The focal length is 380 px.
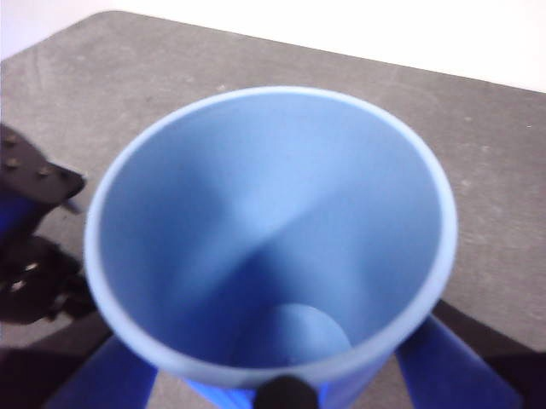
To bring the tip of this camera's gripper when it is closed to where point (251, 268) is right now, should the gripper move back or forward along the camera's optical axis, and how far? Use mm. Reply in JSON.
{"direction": "forward", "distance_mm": 28}

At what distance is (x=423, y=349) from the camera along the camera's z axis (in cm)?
11.2

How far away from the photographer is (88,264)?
8.2 centimetres

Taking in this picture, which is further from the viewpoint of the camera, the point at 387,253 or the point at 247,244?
the point at 247,244

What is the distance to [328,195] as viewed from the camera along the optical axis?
0.449 ft

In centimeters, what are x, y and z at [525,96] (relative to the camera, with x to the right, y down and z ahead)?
(39.3, -17.1, 61.9)

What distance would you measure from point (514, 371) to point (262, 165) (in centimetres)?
9.1

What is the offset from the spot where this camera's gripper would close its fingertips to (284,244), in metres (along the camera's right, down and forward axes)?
(0.002, -0.009, 0.024)

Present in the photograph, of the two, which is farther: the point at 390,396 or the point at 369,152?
the point at 390,396

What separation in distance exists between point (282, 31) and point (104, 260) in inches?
29.55

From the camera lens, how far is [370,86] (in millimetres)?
650

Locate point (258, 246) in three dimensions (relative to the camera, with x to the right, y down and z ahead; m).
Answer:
(-0.009, 0.018, 0.156)

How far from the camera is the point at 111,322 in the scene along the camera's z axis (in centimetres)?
7.5

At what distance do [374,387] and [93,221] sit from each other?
30.8 cm

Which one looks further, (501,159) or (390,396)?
(501,159)

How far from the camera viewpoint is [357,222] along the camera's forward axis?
134 mm

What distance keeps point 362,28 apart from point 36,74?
0.582 m

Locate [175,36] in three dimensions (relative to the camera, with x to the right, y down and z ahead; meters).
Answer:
(-0.212, -0.339, 0.783)

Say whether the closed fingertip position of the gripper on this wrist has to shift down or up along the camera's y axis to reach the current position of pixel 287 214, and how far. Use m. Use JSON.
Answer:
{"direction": "up", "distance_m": 0.022}

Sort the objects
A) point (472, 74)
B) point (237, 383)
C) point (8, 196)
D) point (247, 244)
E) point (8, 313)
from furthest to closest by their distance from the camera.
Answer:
point (472, 74)
point (8, 313)
point (8, 196)
point (247, 244)
point (237, 383)

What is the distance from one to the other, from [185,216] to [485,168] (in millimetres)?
488

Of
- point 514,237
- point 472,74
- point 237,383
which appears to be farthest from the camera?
point 472,74

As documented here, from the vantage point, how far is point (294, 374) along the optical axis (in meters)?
0.067

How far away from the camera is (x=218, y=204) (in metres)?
0.136

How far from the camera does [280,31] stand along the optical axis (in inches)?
29.54

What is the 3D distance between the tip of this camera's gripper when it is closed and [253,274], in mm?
32

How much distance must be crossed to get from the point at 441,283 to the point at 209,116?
7.9 cm
